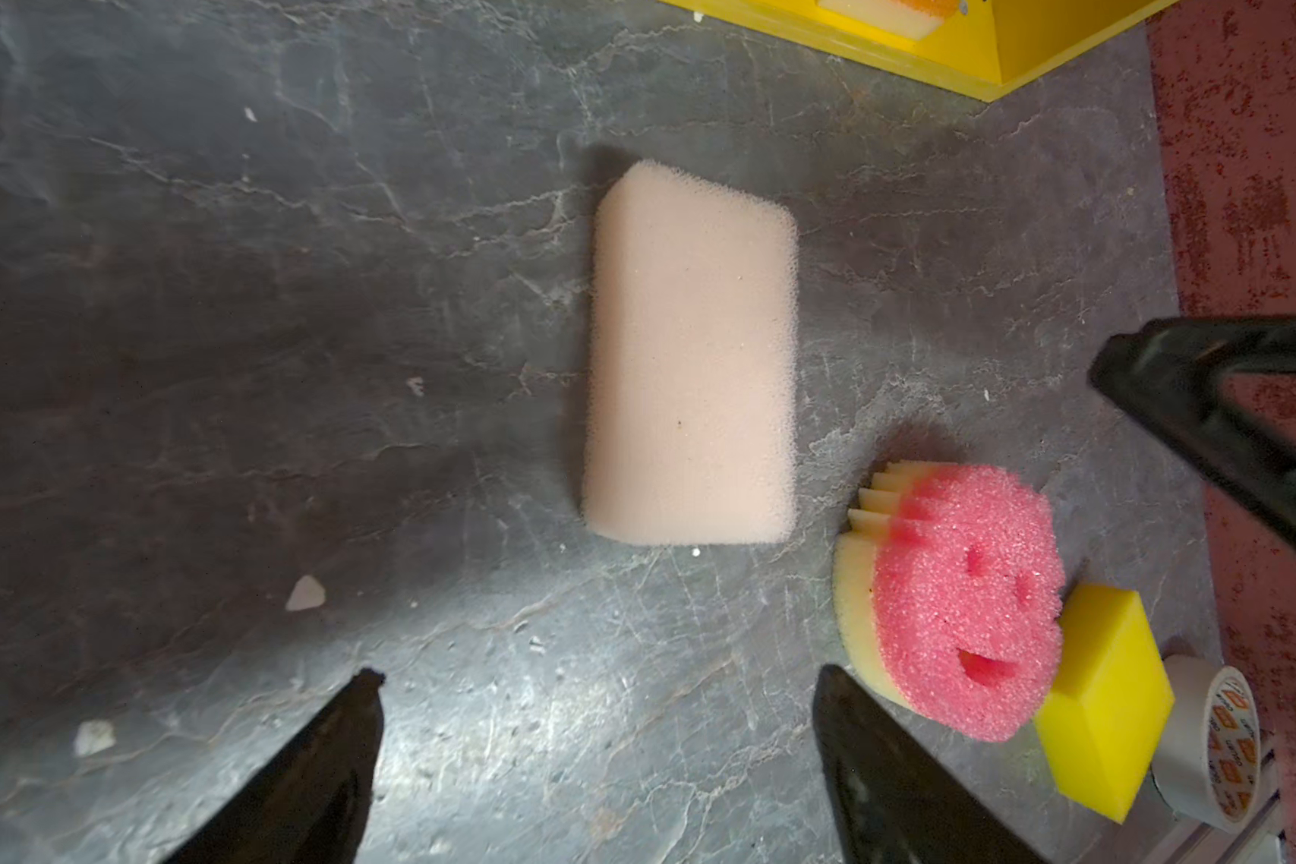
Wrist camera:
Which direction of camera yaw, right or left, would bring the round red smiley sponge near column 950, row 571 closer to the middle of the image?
right
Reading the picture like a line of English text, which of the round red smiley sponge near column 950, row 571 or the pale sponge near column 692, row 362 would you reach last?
the round red smiley sponge
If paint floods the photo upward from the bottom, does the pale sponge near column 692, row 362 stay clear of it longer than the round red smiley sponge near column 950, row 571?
yes
